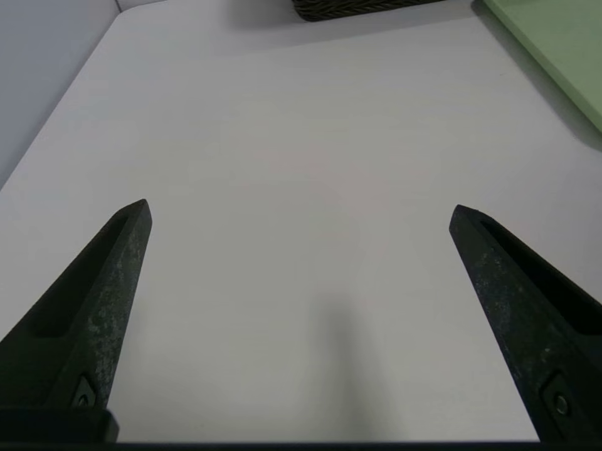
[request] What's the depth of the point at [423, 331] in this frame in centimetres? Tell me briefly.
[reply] I'd estimate 19 centimetres.
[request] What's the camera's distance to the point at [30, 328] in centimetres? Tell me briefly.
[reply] Somewhere near 7 centimetres.
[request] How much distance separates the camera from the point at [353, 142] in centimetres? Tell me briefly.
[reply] The point at [353, 142] sits about 28 centimetres away.
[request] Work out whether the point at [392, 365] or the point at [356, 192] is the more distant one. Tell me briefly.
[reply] The point at [356, 192] is further.
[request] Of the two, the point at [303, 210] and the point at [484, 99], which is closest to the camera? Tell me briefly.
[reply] That would be the point at [303, 210].
